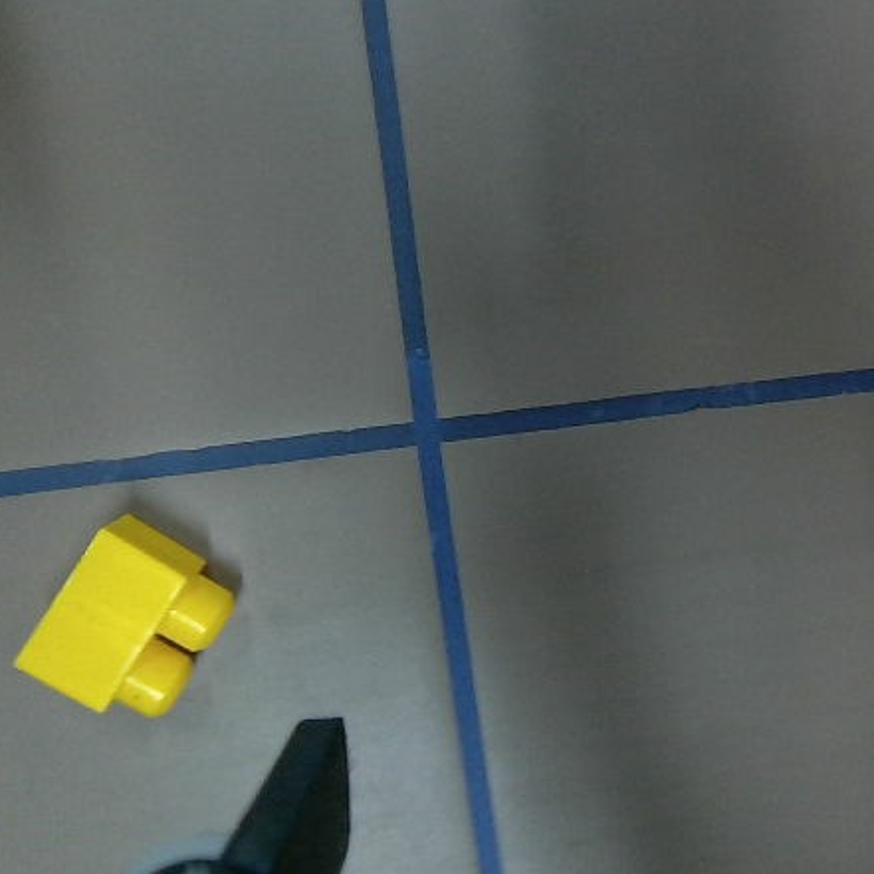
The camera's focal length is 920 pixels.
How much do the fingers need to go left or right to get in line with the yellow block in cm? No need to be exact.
left by 18 cm
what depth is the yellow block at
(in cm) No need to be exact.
35 cm
